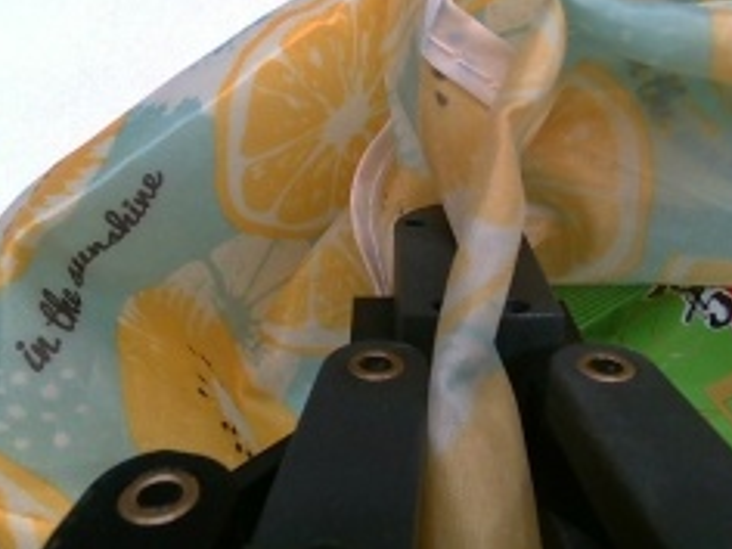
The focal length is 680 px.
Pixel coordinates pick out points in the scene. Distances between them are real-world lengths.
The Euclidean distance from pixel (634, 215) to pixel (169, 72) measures 11.7 cm.
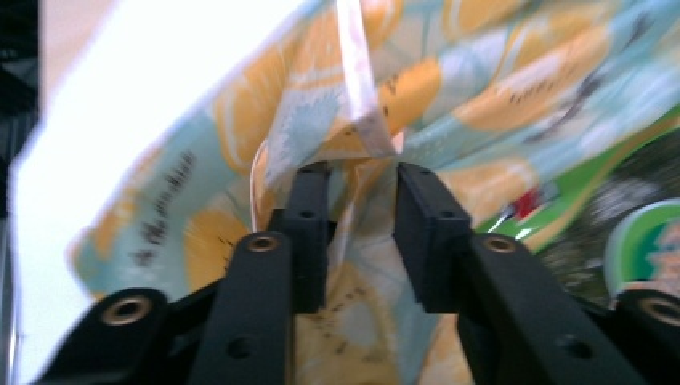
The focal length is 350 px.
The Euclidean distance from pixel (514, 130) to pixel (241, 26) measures 14.6 cm.
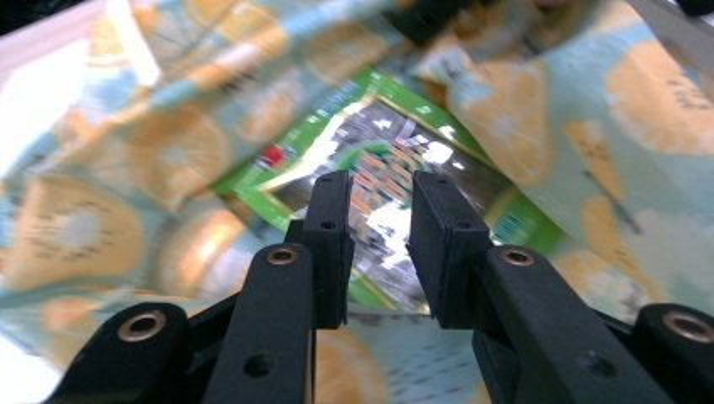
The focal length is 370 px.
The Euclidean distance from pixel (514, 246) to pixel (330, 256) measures 3.9 cm.
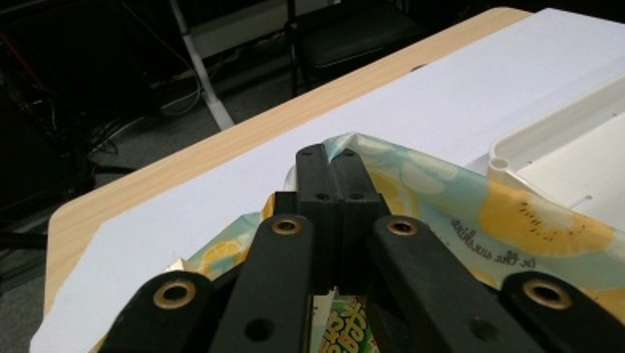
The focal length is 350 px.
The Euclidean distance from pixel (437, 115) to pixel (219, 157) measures 27.4 cm.
